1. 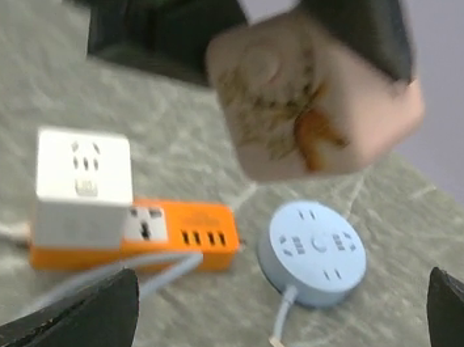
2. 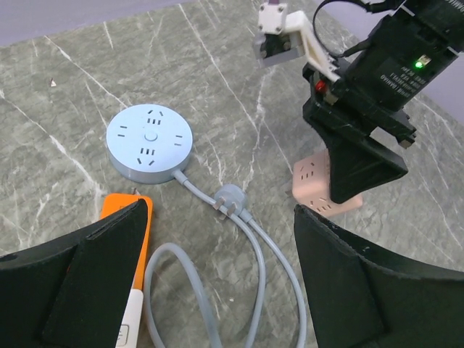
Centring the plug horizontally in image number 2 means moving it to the left.
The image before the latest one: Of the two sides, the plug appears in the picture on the left.
